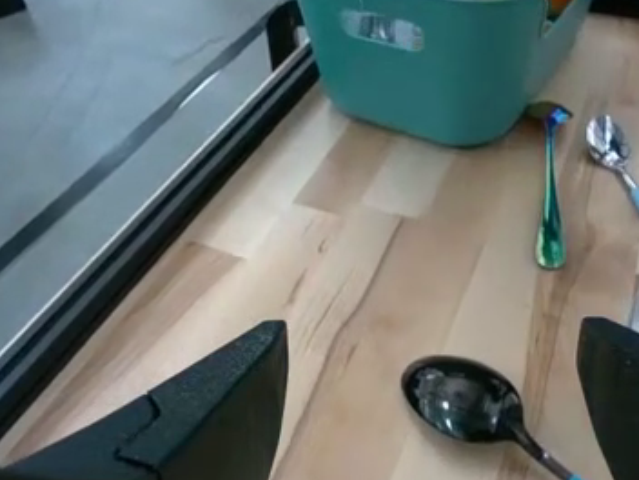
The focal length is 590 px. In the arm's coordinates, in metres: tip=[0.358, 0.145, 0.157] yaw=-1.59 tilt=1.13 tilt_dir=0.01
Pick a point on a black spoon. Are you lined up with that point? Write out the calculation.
Black spoon: at (471, 402)
Spot straight below the gripper: below the image
Error right in the image ≈ 0.022 m
Error up in the image ≈ 0.075 m
Image right, in the arm's axes = (cos(yaw), sin(yaw)) = (cos(-1.59), sin(-1.59)) = (-0.019, -1.000)
Image up, in the arm's axes = (-sin(yaw), cos(yaw)) = (1.000, -0.019)
Move = error right × image right + error up × image up = 0.022 × (-0.019, -1.000) + 0.075 × (1.000, -0.019) = (0.075, -0.023) m
Target = tip + move = (0.358, 0.145) + (0.075, -0.023) = (0.433, 0.122) m
Length of the move = √(0.075² + (-0.023)²) = 0.078 m
Lined up (within 0.02 m)? 0.078 ≥ 0.02, so no
